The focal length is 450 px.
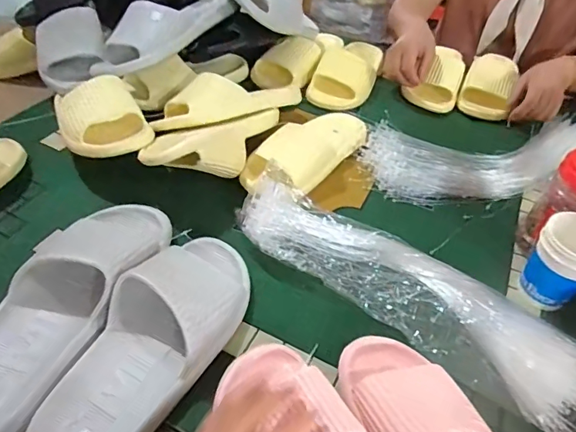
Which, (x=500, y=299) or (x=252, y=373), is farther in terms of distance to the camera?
(x=500, y=299)

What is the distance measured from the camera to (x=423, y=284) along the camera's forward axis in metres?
0.514

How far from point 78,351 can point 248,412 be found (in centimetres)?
18.2

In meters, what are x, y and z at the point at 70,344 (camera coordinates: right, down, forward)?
(-0.203, 0.120, 0.420)

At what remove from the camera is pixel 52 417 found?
377 mm

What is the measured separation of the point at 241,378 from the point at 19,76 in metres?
0.786

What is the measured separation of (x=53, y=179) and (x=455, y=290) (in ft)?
1.738

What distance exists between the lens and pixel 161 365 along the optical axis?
413 mm

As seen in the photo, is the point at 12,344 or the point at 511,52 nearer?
the point at 12,344

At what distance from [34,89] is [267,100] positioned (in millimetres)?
532

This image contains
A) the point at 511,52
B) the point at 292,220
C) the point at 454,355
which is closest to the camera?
the point at 454,355

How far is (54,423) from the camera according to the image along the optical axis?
37.4cm

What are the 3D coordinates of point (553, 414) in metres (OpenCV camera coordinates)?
(0.243, 0.182, 0.419)

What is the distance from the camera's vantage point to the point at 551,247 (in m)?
0.500

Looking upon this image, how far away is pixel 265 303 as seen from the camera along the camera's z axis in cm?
49.4

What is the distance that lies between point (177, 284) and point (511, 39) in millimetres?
948

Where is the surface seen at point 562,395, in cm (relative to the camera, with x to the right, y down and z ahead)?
(25.4, 16.7, 42.4)

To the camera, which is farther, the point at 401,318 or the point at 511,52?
the point at 511,52

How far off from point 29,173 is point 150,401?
0.387 meters

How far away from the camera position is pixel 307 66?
864mm

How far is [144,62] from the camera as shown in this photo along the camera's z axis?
2.253 feet

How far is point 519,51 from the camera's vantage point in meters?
1.012

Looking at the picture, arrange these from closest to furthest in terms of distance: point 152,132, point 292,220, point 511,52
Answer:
point 292,220
point 152,132
point 511,52
